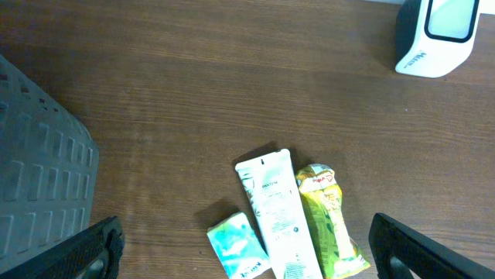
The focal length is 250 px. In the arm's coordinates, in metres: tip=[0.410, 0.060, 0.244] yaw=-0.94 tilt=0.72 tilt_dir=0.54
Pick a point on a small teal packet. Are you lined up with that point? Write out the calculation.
Small teal packet: pixel (241, 254)
Where the gripper would land, going straight down: (232, 213)
Gap right in the picture ≈ 0.011 m
Gap up in the picture ≈ -0.048 m
Picture right, in the arm's axes = (cos(yaw), sin(yaw)) = (cos(-0.94), sin(-0.94)) = (0.590, -0.808)
Picture up, in the arm's axes = (-sin(yaw), cos(yaw)) = (0.808, 0.590)
Move = gap right * picture right + gap up * picture up = 0.011 * (0.590, -0.808) + (-0.048) * (0.808, 0.590) = (-0.032, -0.037) m
Target = tip + move = (0.410, 0.060) + (-0.032, -0.037) = (0.378, 0.023) m
Distance to move = sqrt((-0.032)^2 + (-0.037)^2) = 0.049 m
Lined up (within 0.02 m)? 0.049 >= 0.02, so no
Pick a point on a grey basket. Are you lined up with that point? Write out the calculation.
Grey basket: pixel (49, 148)
Where the gripper would land, going straight down: (232, 213)
Gap right in the picture ≈ -0.162 m
Gap up in the picture ≈ 0.054 m
Picture right, in the arm's axes = (cos(yaw), sin(yaw)) = (cos(-0.94), sin(-0.94)) = (0.590, -0.808)
Picture up, in the arm's axes = (-sin(yaw), cos(yaw)) = (0.808, 0.590)
Move = gap right * picture right + gap up * picture up = -0.162 * (0.590, -0.808) + 0.054 * (0.808, 0.590) = (-0.052, 0.163) m
Target = tip + move = (0.410, 0.060) + (-0.052, 0.163) = (0.358, 0.223) m
Distance to move = sqrt((-0.052)^2 + 0.163^2) = 0.171 m
Lined up (within 0.02 m)? 0.171 >= 0.02, so no
